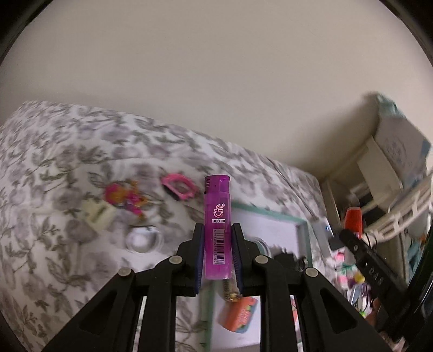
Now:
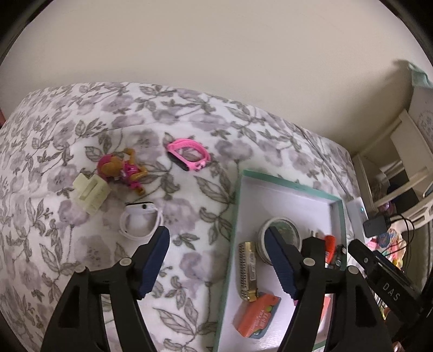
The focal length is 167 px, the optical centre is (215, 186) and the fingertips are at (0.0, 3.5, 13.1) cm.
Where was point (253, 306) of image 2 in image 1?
[236, 306]
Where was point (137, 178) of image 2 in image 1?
[139, 205]
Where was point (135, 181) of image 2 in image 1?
[138, 207]
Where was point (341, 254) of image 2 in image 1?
[303, 263]
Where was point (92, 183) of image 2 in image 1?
[100, 207]
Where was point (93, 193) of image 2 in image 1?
[103, 216]
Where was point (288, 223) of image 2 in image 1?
[259, 241]
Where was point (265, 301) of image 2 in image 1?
[245, 302]
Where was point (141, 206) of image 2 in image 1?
[145, 228]
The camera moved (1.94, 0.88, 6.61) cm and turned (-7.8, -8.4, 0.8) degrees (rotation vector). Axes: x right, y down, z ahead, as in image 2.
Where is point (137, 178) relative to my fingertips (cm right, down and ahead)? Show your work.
In image 1: (139, 205)
Lens distortion: small
With the camera's turn undone = (139, 205) rotated by (7.8, 8.4, -0.8) degrees = (167, 183)
Parallax in x = 167 - 137 = 30 px
Pixels from centre = 167 - 215 = -48 px
Depth = (focal length * move right - pixels from centre * move ahead) / parallax = (167 * 1.94 - (-48) * 6.61) / 30 = (323.98 - (-317.28)) / 30 = 641.26 / 30 = 21.4 cm
Right of the camera ~ -11.0 cm
Down from the camera ~ -1.1 cm
Offset = (right, down, depth) - fingertips = (-11.0, -1.1, 21.4) - (0.0, 3.5, 13.1) = (-11.0, -4.6, 8.3) cm
Between the fingers? no
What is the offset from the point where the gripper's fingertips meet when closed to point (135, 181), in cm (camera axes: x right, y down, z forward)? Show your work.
In image 1: (138, 207)
Lens distortion: small
With the camera's turn undone = (138, 207) rotated by (7.8, 8.4, -0.8) degrees = (167, 184)
Parallax in x = 167 - 135 = 32 px
Pixels from centre = 167 - 215 = -48 px
Depth = (focal length * move right - pixels from centre * move ahead) / parallax = (167 * 1.94 - (-48) * 6.61) / 32 = (323.98 - (-317.28)) / 32 = 641.26 / 32 = 20.0 cm
Right of the camera ~ -10.5 cm
Down from the camera ~ -0.7 cm
Offset = (right, down, depth) - fingertips = (-10.5, -0.7, 20.0) - (0.0, 3.5, 13.1) = (-10.5, -4.2, 6.9) cm
Between the fingers? no
